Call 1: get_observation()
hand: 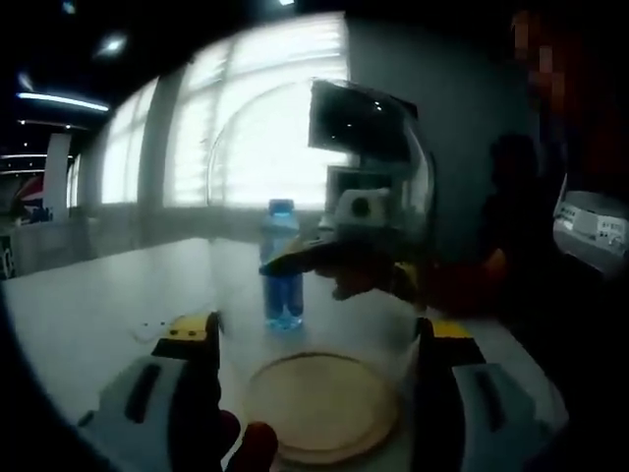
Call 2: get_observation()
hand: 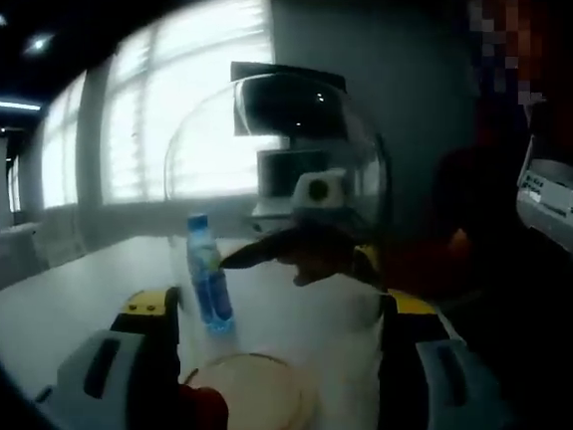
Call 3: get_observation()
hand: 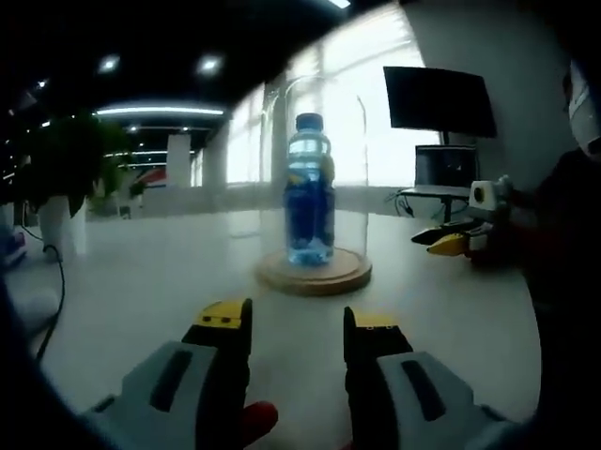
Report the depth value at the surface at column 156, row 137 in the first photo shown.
Somewhere near 1.75 m.
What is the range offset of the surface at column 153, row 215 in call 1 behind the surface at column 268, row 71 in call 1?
About 0.47 m further away.
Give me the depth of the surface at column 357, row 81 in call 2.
Roughly 1.05 m from the viewpoint.
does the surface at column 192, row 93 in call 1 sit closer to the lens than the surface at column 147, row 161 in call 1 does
yep
